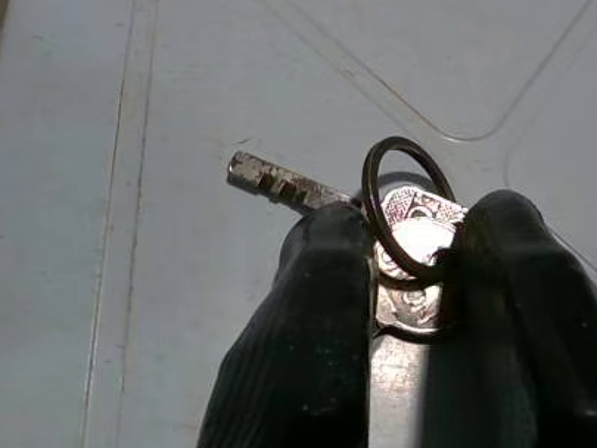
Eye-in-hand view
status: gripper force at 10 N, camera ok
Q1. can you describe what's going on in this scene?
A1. two dark gripper fingers are around a worn metal key with a ring through its head. behind it is a pale grey surface with some lines and a rounded corner outline, and bright light glints off the key's head.

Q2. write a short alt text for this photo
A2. a small metal key on a ring held between two black gripper fingers over a pale surface.

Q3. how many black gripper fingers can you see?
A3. two

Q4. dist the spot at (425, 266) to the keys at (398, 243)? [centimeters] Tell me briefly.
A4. About 0.6 cm.

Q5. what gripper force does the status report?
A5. 10 N

